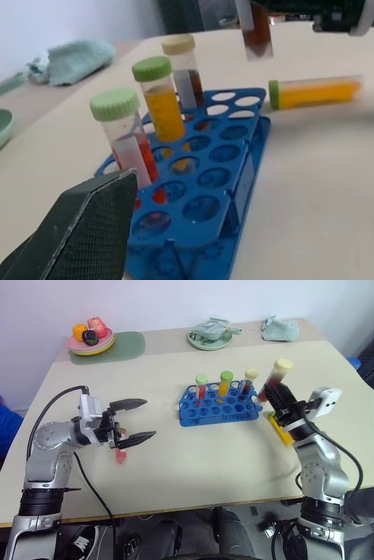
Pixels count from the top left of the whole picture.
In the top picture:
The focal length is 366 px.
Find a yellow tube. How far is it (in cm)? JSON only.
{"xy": [316, 92], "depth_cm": 45.0}
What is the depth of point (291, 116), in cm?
43.8
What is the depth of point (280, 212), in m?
0.302
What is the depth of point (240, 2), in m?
0.337
